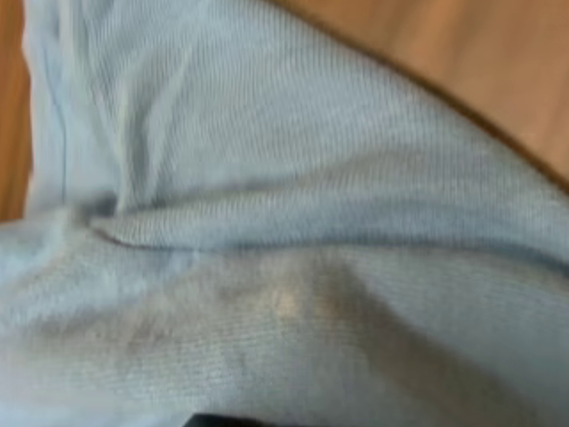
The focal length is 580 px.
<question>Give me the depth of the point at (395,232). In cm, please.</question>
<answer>about 9.4 centimetres</answer>
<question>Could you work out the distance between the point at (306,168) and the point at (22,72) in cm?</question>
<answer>about 8.2 centimetres</answer>
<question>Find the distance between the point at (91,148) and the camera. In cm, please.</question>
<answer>about 12.6 centimetres</answer>
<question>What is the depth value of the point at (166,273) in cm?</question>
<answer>about 11.6 centimetres</answer>
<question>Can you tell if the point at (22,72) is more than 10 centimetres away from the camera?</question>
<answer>yes</answer>
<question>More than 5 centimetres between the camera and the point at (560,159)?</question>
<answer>yes</answer>
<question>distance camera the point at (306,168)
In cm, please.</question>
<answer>about 10.1 centimetres</answer>
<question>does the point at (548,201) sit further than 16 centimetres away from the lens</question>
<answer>no</answer>
